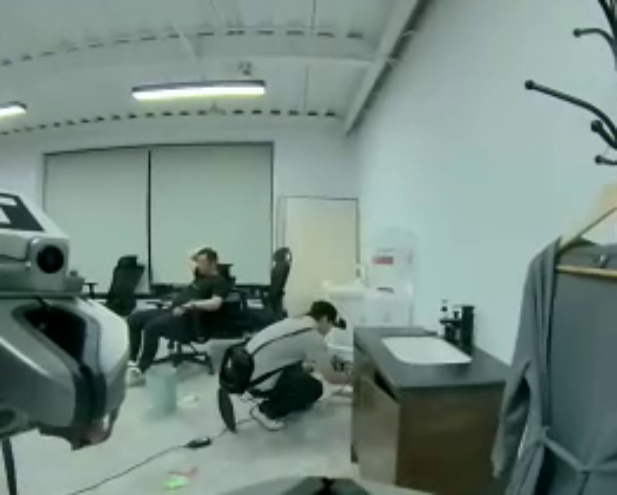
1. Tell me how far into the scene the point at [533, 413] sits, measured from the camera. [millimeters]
Maybe 599mm.
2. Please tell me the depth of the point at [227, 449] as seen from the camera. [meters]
I'd say 1.794m.
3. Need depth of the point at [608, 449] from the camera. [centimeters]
Its depth is about 38.4cm.
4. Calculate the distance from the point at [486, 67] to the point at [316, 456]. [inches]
Estimated: 84.2in.
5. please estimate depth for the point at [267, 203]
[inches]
Roughly 175.3in.
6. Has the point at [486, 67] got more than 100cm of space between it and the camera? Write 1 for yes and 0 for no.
1
